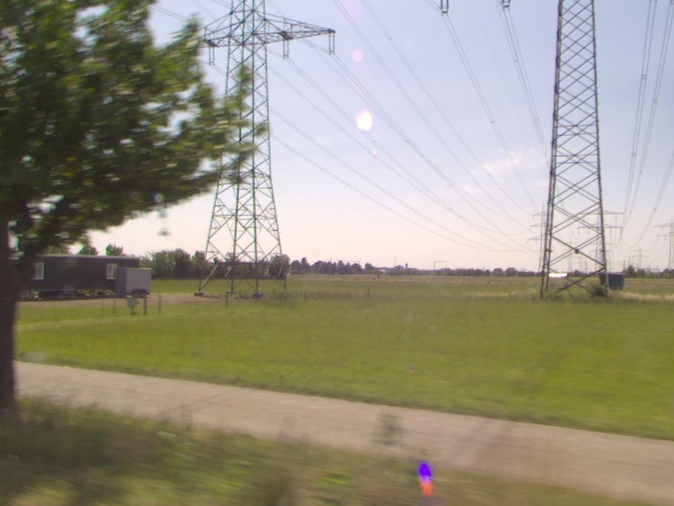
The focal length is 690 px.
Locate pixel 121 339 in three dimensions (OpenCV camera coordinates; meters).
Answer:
(-7.00, 2.73, 23.29)

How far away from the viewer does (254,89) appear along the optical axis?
27.3 feet

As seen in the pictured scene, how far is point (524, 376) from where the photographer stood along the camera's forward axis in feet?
49.0

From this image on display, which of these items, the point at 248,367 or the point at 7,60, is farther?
the point at 248,367

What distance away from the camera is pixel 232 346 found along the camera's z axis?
20.9 metres

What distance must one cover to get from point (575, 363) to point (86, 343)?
14701 millimetres

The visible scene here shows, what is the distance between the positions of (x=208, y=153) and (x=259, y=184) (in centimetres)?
5499

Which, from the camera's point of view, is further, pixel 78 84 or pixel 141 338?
pixel 141 338

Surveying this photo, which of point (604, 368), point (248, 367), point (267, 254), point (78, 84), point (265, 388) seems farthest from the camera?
point (267, 254)

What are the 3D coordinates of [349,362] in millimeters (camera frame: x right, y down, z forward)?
(329, 2544, 16755)

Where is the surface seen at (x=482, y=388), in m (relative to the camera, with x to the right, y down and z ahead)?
(2.91, 2.60, 13.67)

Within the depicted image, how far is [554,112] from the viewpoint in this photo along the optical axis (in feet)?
175

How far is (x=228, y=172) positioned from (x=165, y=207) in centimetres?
93

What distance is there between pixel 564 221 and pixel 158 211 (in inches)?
1886

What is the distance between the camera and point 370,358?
17.7 meters

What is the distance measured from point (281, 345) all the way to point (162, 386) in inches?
283

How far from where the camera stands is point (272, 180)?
66.5 metres

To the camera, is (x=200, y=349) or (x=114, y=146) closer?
(x=114, y=146)

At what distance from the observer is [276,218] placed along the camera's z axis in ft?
219

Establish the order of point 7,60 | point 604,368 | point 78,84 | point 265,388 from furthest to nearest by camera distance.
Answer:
point 604,368 > point 265,388 > point 7,60 > point 78,84

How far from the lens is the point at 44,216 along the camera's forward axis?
9.08 metres

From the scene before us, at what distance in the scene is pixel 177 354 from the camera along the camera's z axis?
1918 centimetres

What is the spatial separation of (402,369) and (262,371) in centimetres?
321
